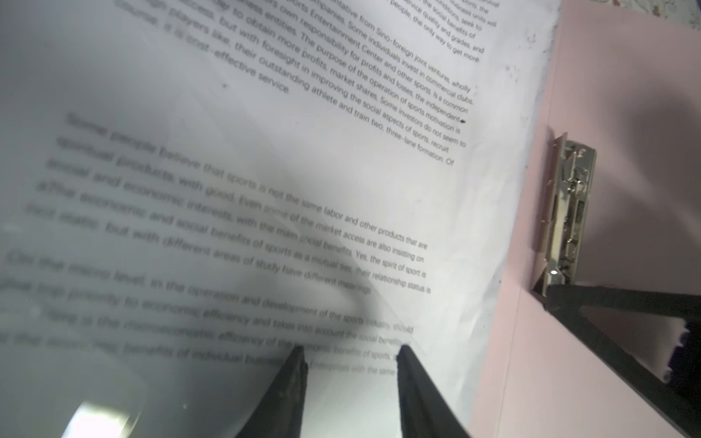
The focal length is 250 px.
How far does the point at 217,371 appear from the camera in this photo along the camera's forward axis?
0.086 meters

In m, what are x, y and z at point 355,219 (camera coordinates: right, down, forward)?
(0.002, 0.000, 0.108)

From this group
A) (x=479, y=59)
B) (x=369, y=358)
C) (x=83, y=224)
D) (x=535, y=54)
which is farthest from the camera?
(x=535, y=54)

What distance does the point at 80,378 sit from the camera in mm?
72

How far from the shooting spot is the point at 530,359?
0.514 ft

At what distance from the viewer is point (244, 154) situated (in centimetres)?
9.1

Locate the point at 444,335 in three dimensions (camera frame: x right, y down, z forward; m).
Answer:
(0.049, 0.056, 0.127)

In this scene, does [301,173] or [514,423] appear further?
[514,423]

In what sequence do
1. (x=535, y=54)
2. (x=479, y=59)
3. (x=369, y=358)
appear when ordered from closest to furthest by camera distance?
(x=369, y=358), (x=479, y=59), (x=535, y=54)

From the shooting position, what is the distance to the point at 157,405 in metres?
0.079

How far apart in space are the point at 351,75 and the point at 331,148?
0.033m

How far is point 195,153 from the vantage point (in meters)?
0.084

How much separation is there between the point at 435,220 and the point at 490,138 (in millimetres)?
60

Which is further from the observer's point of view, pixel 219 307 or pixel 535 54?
pixel 535 54

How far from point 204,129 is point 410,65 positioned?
9.7cm

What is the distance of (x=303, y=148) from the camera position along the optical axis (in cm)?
10.0

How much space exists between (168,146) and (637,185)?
0.341m

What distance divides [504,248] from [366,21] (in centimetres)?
13.5

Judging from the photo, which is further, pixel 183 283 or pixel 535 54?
pixel 535 54

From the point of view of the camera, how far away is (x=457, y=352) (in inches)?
5.14

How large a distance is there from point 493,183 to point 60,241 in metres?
0.183

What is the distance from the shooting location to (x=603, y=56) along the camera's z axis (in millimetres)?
202

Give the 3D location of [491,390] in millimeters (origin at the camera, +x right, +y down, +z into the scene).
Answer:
(81, 92, 142)
